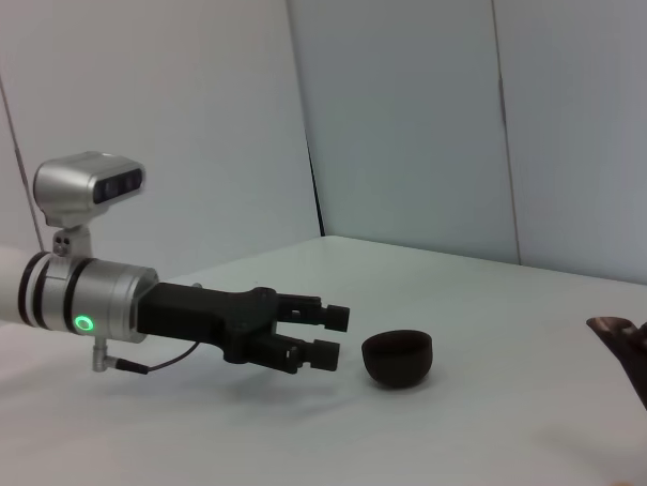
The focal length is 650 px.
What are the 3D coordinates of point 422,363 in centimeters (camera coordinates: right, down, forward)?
(7.2, 8.7, 46.6)

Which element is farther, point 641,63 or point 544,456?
point 641,63

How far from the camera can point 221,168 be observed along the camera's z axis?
0.948 m

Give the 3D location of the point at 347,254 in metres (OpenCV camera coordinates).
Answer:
(0.033, 0.016, 0.917)

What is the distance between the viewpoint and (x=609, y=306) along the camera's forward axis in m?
0.572

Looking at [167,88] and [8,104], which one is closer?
[8,104]

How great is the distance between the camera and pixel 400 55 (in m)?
0.788

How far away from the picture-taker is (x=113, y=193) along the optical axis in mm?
465

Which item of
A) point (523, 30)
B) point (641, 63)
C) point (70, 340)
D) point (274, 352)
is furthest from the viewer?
point (70, 340)

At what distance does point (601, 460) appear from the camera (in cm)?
35.3

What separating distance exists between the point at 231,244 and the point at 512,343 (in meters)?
0.543

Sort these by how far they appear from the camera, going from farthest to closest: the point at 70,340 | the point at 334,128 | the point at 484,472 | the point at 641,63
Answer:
the point at 334,128
the point at 70,340
the point at 641,63
the point at 484,472

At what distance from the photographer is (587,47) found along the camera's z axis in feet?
1.925

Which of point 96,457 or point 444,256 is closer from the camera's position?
point 96,457

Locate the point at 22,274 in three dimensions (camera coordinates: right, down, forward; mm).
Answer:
(-213, 22, 466)

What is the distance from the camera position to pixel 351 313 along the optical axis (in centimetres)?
65.9

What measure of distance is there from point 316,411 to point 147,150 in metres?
0.544

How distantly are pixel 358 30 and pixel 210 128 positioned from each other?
253 millimetres

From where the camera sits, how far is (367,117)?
877 millimetres

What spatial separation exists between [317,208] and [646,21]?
1.952 ft

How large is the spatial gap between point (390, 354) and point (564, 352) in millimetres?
134

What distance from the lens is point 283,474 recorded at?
388 mm

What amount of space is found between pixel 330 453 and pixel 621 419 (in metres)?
0.177
